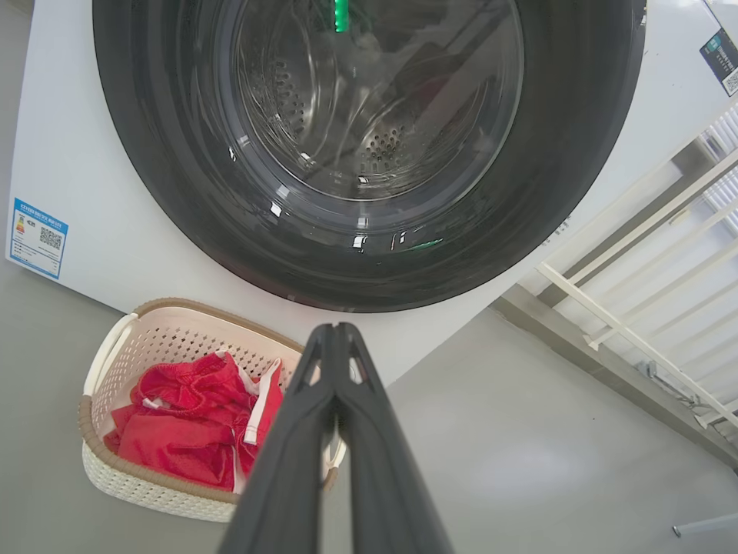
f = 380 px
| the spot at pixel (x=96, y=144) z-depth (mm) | 407 |
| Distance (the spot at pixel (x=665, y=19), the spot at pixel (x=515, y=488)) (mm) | 988 |
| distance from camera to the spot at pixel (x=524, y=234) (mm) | 438 |
